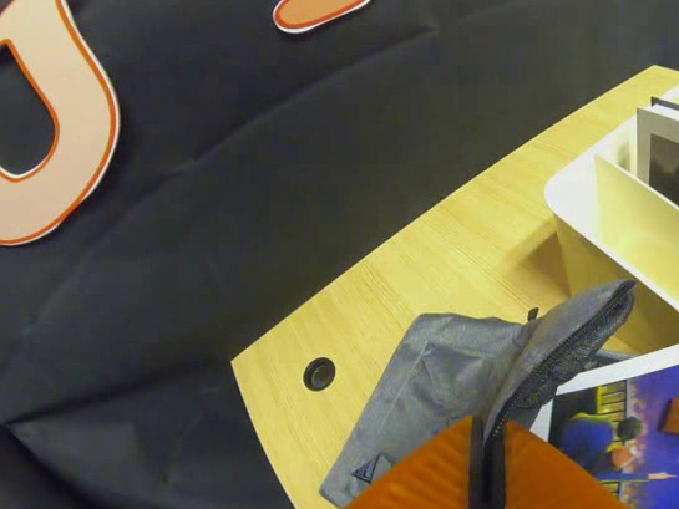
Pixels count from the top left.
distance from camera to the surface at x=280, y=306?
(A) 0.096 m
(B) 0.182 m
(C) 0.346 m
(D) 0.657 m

(D)

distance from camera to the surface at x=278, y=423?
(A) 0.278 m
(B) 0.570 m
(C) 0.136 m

(B)

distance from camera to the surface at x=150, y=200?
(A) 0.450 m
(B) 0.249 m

(A)

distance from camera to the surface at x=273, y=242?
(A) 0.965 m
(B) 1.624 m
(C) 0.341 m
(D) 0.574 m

(D)

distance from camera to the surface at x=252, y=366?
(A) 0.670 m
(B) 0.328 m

(A)

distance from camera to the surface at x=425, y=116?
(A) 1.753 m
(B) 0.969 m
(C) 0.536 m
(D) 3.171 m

(C)

